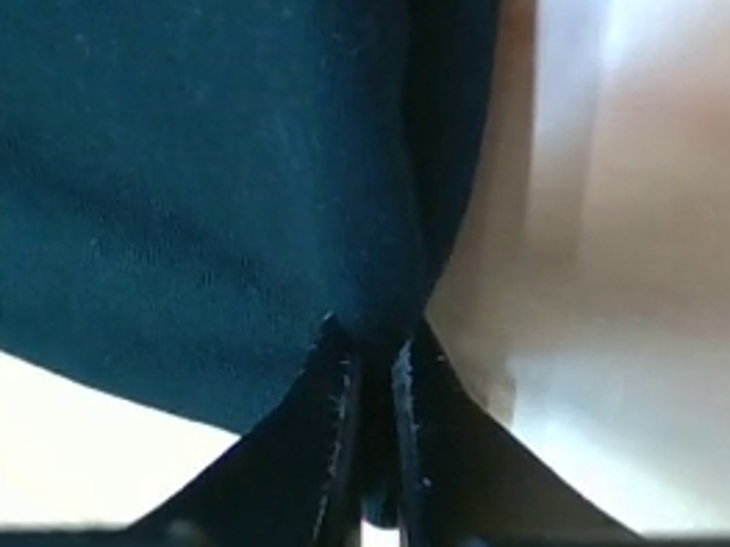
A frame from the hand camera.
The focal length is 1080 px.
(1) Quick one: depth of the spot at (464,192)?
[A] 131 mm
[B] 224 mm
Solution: [A]
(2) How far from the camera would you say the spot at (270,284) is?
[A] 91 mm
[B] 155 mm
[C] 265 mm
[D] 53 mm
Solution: [B]
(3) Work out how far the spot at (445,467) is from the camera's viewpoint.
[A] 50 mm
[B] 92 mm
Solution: [B]
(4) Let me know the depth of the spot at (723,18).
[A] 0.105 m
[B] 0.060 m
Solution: [A]
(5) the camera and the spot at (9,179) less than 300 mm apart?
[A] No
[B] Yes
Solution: [B]
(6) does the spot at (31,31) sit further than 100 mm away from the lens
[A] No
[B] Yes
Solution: [B]
